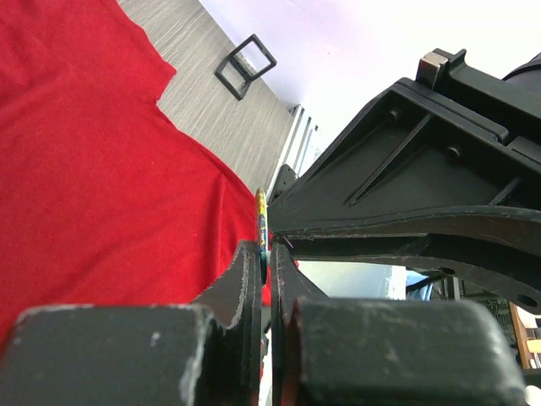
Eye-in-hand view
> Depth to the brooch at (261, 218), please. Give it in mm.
128
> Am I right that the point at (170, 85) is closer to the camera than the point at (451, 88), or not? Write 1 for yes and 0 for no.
0
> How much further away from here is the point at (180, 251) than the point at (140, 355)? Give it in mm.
418
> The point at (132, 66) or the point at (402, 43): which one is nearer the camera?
point at (132, 66)
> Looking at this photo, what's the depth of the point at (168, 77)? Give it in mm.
520
